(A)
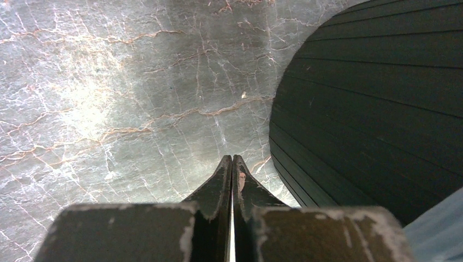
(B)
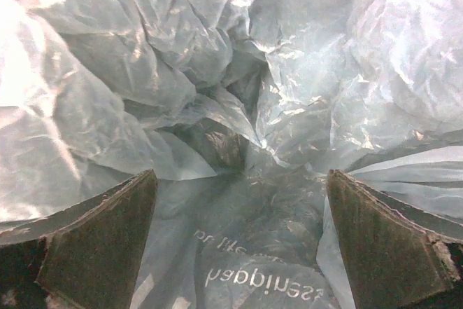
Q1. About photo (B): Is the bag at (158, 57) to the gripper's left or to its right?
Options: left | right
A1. left

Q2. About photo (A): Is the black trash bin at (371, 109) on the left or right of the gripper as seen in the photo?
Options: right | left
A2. right

